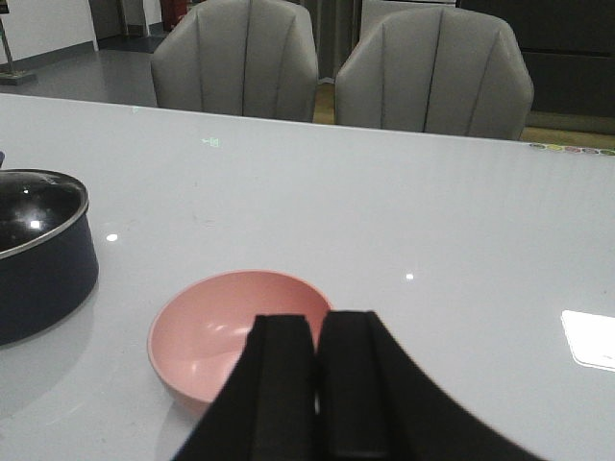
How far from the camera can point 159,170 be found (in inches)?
28.77

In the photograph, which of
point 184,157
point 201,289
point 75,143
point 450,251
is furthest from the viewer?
point 75,143

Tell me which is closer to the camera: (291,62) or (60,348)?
(60,348)

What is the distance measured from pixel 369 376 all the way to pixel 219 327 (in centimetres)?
31.2

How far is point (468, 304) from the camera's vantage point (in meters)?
0.45

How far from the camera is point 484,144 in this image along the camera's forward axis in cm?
79.9

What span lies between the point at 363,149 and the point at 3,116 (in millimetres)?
777

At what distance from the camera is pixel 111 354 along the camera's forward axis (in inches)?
15.53

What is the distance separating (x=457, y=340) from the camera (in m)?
0.41

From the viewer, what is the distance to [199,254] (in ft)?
1.71

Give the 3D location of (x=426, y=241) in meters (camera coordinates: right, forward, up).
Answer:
(0.132, 0.542, -0.024)

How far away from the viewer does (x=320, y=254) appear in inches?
20.54

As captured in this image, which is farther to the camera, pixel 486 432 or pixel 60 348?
pixel 60 348

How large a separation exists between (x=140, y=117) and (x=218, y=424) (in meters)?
1.00

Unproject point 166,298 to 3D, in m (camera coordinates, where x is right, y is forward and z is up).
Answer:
(-0.140, 0.456, -0.075)

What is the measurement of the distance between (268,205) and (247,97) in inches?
28.12

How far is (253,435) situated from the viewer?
0.07m

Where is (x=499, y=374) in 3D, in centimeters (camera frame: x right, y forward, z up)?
(14.9, 37.7, -12.2)

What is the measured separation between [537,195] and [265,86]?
0.79m

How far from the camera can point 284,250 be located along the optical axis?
0.53 meters

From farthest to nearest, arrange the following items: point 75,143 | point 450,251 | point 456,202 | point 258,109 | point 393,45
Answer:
point 258,109 > point 393,45 > point 75,143 > point 456,202 > point 450,251

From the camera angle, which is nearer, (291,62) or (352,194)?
(352,194)

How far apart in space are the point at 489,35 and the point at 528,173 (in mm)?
507
